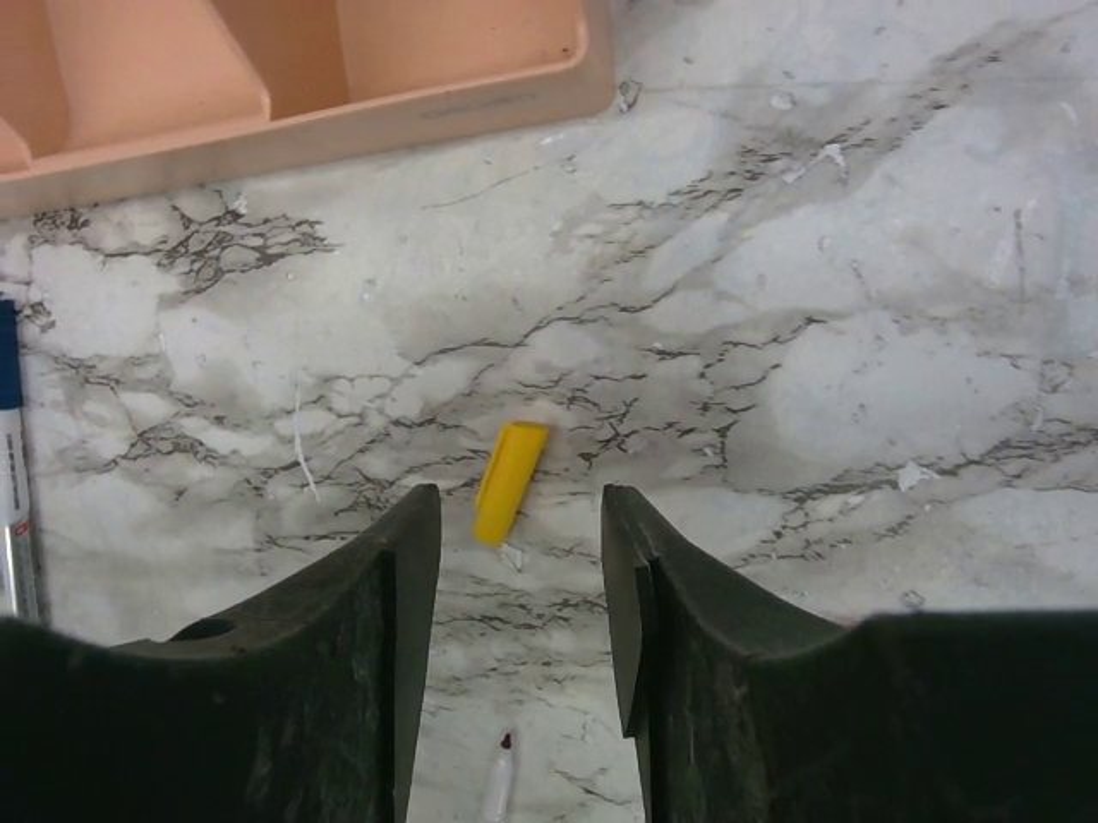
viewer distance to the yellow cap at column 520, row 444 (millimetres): 206
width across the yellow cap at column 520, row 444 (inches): 0.5
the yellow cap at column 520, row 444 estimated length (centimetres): 4.1
